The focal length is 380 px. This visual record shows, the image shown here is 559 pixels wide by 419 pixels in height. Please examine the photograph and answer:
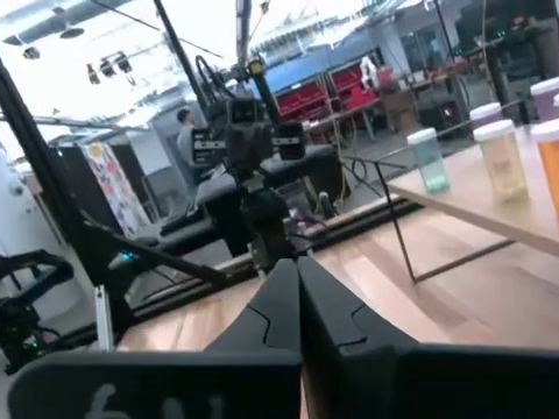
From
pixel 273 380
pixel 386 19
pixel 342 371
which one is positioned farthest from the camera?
pixel 386 19

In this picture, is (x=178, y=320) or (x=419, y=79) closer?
(x=178, y=320)

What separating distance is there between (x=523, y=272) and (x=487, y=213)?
224mm

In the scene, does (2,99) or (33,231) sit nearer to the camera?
(2,99)

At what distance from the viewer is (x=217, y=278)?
2.591 feet

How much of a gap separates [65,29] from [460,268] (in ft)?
14.71

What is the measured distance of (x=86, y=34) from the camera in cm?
383.1

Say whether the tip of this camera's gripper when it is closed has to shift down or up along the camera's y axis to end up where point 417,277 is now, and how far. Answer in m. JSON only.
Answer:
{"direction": "down", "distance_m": 0.077}

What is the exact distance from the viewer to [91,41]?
3.85 meters

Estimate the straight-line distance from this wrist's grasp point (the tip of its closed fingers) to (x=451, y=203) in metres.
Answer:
0.29

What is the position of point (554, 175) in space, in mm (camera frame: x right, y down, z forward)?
(170, -21, 245)

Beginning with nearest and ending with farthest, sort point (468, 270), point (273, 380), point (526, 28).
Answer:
point (273, 380) < point (468, 270) < point (526, 28)

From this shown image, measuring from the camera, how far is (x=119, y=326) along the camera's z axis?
0.77 m

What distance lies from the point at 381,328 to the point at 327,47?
14.829ft

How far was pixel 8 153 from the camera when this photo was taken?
369.8 cm

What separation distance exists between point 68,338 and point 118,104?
3.77m

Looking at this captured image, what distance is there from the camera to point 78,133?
398.4cm

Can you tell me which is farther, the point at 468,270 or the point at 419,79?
the point at 419,79

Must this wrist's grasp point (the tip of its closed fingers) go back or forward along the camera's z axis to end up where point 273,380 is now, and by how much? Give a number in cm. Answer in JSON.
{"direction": "back", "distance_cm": 7.4}

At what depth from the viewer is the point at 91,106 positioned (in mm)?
3975

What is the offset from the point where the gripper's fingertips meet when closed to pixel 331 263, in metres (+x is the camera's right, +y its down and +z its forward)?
(0.090, 0.080, 0.590)

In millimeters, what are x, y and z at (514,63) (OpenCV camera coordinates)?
(2257, -1411, 3778)

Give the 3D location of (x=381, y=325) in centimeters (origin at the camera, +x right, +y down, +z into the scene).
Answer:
(1.8, 2.1, 6.8)

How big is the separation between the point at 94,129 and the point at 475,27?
4047mm

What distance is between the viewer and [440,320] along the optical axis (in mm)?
436

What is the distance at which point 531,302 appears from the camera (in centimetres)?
41.8

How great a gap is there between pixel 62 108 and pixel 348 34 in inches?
126.95
